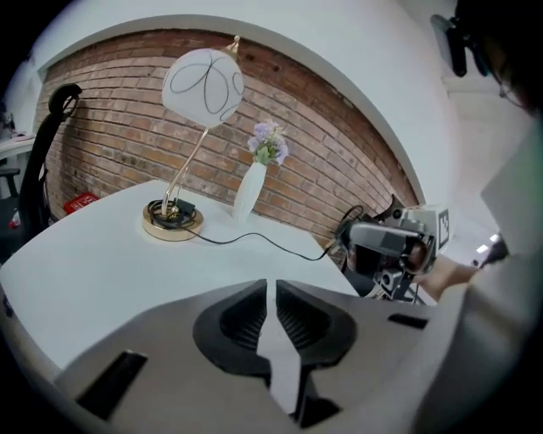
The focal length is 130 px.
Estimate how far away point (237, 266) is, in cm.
27.1
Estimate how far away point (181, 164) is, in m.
0.451
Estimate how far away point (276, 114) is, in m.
0.445
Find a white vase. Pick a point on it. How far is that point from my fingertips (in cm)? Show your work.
Where the fingertips would meet: pixel (279, 275), depth ≈ 11.0 cm
White vase: pixel (253, 180), depth ≈ 41.3 cm
Ahead = object depth − fingertip depth = 41.3 − 11.0 = 30.3 cm
Right of the fingertips ≈ -6.7 cm
Down from the fingertips ≈ -17.5 cm
Total distance = √(ahead² + right² + down²) = √(30.3² + (-6.7)² + (-17.5)²) = 35.6 cm
